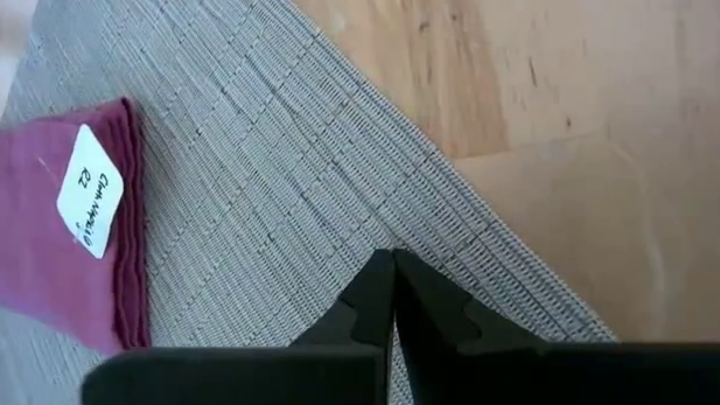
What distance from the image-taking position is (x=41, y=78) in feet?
0.678

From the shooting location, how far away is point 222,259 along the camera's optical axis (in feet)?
0.464

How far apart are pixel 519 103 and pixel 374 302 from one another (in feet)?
0.189

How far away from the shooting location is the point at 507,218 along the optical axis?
0.091 m

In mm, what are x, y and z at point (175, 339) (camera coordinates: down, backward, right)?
(57, -157, -77)

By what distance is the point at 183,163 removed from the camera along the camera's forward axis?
0.493ft

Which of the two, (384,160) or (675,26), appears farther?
(384,160)

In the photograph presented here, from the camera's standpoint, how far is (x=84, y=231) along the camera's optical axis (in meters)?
0.161

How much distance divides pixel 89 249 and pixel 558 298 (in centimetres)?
17.8

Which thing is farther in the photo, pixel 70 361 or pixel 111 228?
pixel 70 361

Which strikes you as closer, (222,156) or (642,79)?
(642,79)

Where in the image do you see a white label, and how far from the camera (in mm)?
(92,190), 154 mm

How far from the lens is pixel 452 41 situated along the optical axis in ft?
0.315

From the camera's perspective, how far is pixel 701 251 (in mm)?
73

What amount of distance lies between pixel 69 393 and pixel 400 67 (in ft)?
0.800

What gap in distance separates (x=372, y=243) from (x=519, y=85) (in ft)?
0.184

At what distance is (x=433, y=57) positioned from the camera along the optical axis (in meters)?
0.099

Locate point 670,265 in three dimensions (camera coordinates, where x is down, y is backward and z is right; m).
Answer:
(0.013, -0.076, 0.063)
